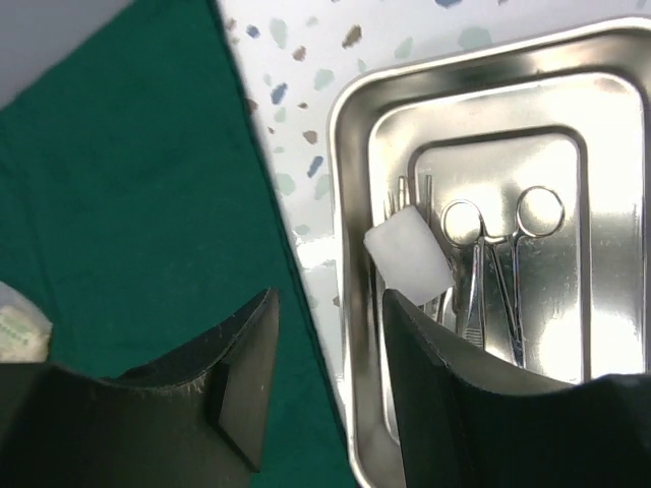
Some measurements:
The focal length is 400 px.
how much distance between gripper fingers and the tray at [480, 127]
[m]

Something like 0.142 m.

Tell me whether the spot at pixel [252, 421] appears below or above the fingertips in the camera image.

The spot at pixel [252, 421] appears below the fingertips in the camera image.

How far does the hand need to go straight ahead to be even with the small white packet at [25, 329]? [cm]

Approximately 11.2 cm.

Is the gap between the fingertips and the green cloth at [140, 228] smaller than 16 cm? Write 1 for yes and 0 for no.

0

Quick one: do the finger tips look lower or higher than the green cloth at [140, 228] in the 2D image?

The finger tips are lower in the 2D image.

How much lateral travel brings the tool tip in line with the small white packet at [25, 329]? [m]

Something like 0.310 m left.

